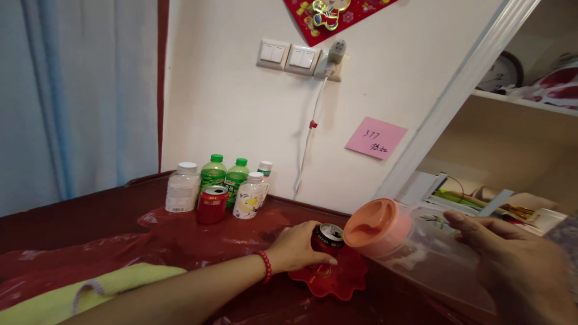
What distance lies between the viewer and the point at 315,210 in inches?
22.52

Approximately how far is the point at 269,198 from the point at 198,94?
1.752 feet

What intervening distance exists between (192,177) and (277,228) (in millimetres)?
286

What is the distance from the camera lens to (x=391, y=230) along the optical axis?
0.197m

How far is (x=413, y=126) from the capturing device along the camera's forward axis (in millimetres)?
465

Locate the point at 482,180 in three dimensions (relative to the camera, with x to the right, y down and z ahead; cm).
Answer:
(140.6, 17.2, 108.8)

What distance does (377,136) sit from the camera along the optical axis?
0.487 m

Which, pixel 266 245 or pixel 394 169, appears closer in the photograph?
pixel 266 245

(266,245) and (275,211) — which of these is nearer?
(266,245)

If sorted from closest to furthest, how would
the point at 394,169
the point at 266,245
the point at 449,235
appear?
the point at 449,235, the point at 266,245, the point at 394,169

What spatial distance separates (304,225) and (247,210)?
17.8cm

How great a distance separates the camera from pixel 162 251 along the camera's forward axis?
0.300 meters

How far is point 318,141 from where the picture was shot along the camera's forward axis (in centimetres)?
51.9

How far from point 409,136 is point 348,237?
0.442 meters

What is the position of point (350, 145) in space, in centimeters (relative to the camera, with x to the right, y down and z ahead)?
(20.4, -7.3, 50.6)

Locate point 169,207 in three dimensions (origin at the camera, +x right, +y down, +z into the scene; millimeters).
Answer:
(-311, 157, 412)

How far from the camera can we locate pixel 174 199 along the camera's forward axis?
0.395m

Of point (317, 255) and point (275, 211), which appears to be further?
point (275, 211)

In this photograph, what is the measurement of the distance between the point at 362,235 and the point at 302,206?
0.340 m

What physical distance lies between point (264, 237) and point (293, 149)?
1.145ft

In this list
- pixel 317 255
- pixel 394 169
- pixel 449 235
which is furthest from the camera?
pixel 394 169

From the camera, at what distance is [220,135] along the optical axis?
1.856ft

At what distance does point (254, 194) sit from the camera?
0.408 m
